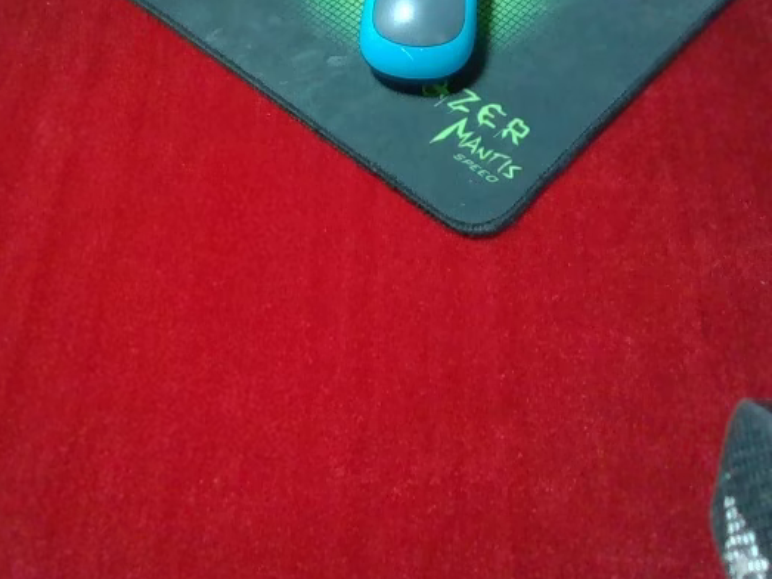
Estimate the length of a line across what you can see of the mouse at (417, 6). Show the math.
True size: about 5.3 cm
Edge pixels: (365, 0), (476, 13)
Apparent size = sqrt((476 - 365)^2 + (13 - 0)^2) = 112 px
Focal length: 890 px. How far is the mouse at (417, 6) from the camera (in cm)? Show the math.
Depth = focal length * true size / apparent size = 890 * 5.3 / 112 = 42.1 cm
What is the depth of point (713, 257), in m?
0.388
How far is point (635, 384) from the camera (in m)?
0.361
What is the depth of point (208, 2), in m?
0.472
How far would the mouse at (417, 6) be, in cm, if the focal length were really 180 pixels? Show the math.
Depth = focal length * true size / apparent size = 180 * 5.3 / 112 = 8.5 cm
